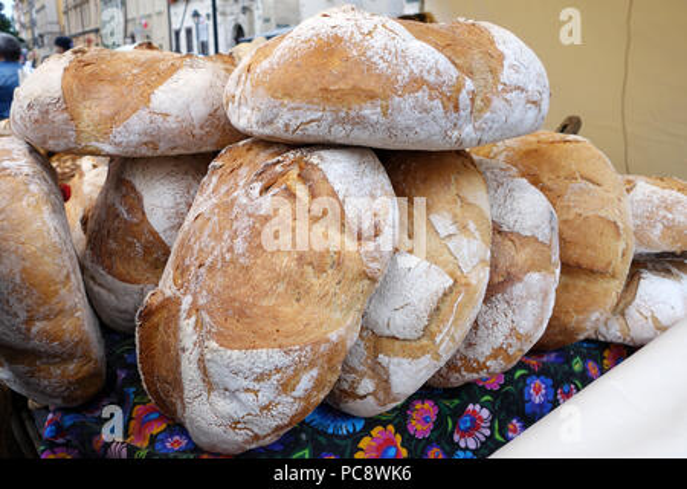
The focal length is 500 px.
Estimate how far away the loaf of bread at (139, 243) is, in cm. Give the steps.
Endpoints: (191, 154), (114, 329)
Actual span ≈ 42.2 cm
Apparent span = √((191 - 114)² + (329 - 154)²) = 191 px
Depth = focal length × actual span / apparent span = 500 × 42.2 / 191 = 110.5 cm
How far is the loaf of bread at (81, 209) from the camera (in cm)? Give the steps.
Endpoints: (107, 157), (78, 256)
Actual span ≈ 29.8 cm
Apparent span = √((107 - 78)² + (256 - 157)²) = 103 px
Depth = focal length × actual span / apparent span = 500 × 29.8 / 103 = 144.7 cm
